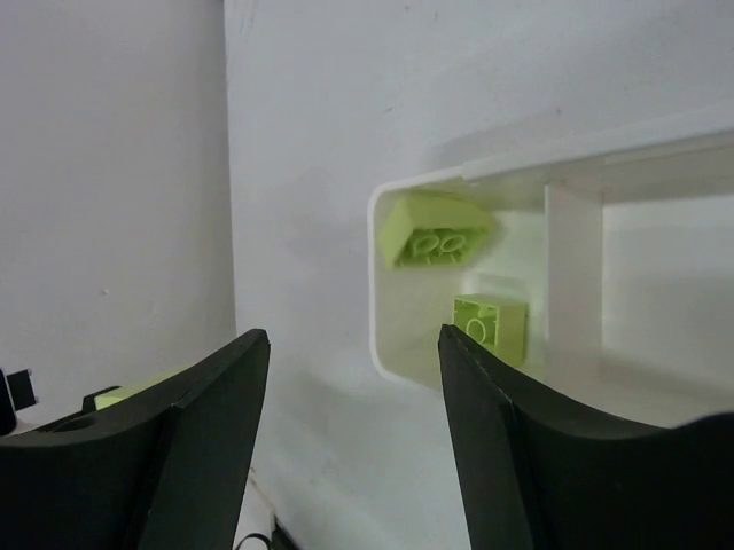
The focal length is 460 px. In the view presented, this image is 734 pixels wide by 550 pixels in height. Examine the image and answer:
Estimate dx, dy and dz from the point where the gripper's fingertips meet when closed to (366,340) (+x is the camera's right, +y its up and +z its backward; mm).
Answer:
(3, -30, -209)

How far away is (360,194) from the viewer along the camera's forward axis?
1.163 ft

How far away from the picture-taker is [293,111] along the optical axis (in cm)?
45.7

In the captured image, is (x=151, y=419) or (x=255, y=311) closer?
(x=151, y=419)

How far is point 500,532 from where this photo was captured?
0.08m

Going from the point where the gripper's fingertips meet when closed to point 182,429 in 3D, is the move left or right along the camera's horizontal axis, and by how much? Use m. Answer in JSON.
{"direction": "left", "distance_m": 0.028}

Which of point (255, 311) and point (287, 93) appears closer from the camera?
point (287, 93)

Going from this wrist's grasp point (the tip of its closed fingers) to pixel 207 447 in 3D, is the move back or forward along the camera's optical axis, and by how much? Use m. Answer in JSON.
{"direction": "back", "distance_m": 0.057}

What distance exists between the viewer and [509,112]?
230 millimetres

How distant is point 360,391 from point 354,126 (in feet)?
0.70

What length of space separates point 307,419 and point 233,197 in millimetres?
353

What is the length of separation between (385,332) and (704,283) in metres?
0.14

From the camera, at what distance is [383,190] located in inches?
8.87

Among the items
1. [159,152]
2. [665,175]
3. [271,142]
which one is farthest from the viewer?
[159,152]

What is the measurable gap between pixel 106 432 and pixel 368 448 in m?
0.32

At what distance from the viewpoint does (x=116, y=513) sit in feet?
0.20

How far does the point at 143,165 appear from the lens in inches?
25.63

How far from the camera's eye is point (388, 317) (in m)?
0.24

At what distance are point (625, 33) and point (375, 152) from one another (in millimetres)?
184

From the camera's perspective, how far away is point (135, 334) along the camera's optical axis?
653 mm

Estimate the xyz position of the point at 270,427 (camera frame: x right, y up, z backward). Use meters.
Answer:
(-0.122, -0.184, -0.556)

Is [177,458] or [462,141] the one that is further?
[462,141]

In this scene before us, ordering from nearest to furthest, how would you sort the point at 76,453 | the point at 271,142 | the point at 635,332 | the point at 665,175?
1. the point at 76,453
2. the point at 665,175
3. the point at 635,332
4. the point at 271,142

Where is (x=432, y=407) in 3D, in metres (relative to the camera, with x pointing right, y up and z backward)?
(0.041, -0.084, -0.293)

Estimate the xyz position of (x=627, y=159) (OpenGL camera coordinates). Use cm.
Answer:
(7.7, 3.5, -13.4)

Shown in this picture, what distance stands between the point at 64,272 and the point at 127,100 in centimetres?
25.6

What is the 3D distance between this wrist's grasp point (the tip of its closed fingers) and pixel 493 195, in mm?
98
